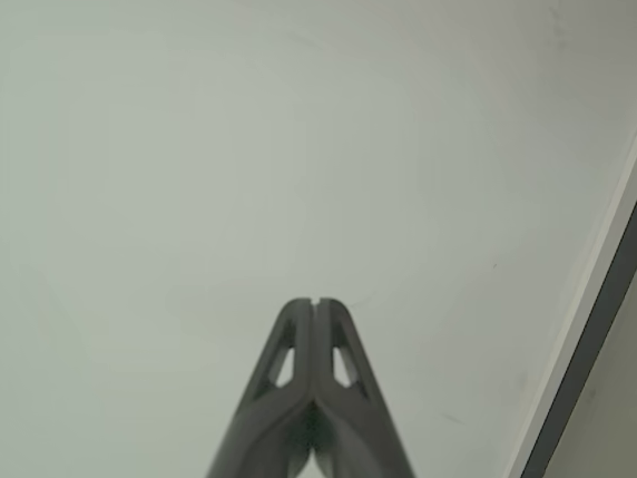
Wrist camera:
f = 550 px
what depth is the spot at <239, 348> at
[centimetres] Reply in plain English.
Answer:
74.8 cm from the camera.
Which has the larger distance to the camera, the spot at <160, 66> or the spot at <7, 470>? Reply in plain English.
Answer:
The spot at <7, 470> is the farther one.
Less than 20 cm between the lens and the spot at <30, 71>?
Answer:
no
Please estimate how far the spot at <27, 29> lies from the spot at <47, 293>. [centimetres] Reply in plain English.
Answer:
It's about 31.6 cm.
Compared to the spot at <27, 29>, how much farther from the lens is the spot at <47, 293> in centimetres? Reply in plain English.
Answer:
Something like 13.3 cm.
The spot at <582, 90> is how far from the camera in centimetres? Reply in plain English.
Answer:
Roughly 61.8 cm from the viewpoint.
How far is it from the spot at <7, 470> over to the spot at <160, 66> in centimetres? Reply in plain English.
Answer:
67.8 cm
What distance is there between the spot at <582, 90> and the spot at <30, 71> in centimetres? Reply in plain English.
Answer:
Estimated: 59.7 cm.
